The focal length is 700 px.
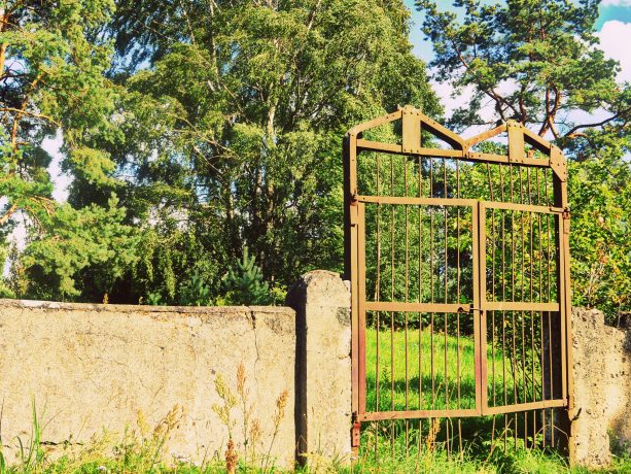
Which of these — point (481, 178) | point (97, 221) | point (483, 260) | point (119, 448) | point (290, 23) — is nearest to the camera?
point (119, 448)

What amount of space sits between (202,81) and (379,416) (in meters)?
18.4

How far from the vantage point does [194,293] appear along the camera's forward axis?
51.5ft

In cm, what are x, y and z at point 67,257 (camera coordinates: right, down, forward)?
(-572, 46, 1572)

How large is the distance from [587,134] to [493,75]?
357 centimetres

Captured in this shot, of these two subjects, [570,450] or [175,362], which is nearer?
[175,362]

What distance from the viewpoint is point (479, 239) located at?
5832 mm

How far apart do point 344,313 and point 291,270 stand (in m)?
15.8

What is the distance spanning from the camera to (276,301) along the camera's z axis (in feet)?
61.5

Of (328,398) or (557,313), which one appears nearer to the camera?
(328,398)

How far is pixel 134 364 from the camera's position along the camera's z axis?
4.67 m

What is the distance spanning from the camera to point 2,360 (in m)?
4.31

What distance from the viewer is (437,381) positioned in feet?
32.3

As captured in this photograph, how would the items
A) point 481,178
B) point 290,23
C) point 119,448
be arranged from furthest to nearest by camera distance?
point 290,23, point 481,178, point 119,448

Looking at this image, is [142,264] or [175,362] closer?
[175,362]

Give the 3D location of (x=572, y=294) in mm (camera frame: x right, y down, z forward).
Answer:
(2849, 634, 7913)

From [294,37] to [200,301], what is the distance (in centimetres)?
929

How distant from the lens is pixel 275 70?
20778 millimetres

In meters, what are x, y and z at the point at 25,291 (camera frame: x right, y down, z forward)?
(-9.10, 1.70, 21.31)

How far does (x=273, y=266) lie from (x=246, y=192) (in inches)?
103

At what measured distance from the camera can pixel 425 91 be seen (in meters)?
23.8

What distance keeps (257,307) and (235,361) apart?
1.39ft

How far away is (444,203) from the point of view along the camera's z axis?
218 inches
